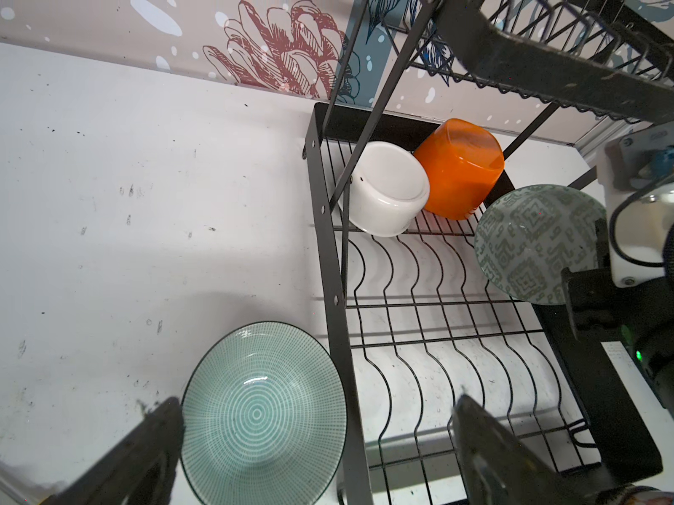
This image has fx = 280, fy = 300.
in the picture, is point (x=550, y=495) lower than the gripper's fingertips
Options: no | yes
yes
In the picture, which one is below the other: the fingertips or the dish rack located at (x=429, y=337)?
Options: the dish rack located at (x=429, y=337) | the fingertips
the fingertips
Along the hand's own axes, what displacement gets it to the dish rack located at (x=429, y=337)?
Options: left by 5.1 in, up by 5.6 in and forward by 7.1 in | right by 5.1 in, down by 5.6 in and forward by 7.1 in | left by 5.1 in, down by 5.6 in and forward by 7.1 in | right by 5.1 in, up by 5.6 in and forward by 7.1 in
right by 5.1 in, down by 5.6 in and forward by 7.1 in
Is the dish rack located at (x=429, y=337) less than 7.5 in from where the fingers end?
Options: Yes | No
No
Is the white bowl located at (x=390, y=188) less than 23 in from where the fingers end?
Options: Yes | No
Yes
